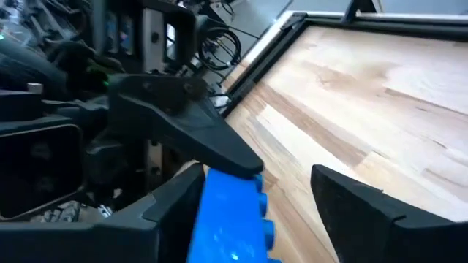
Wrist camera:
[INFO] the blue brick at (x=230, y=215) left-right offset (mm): left: 12
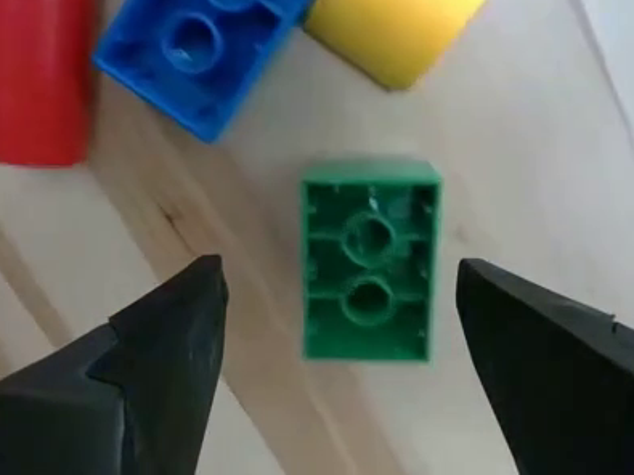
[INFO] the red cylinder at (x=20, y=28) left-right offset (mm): left: 68
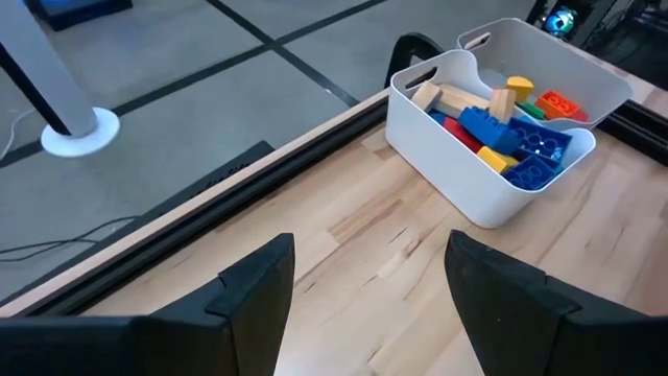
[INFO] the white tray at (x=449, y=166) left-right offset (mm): right: 106
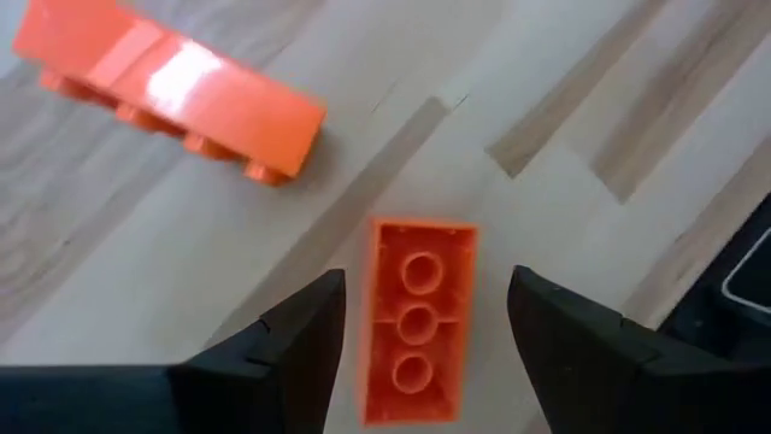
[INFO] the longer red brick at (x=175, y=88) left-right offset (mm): left: 62
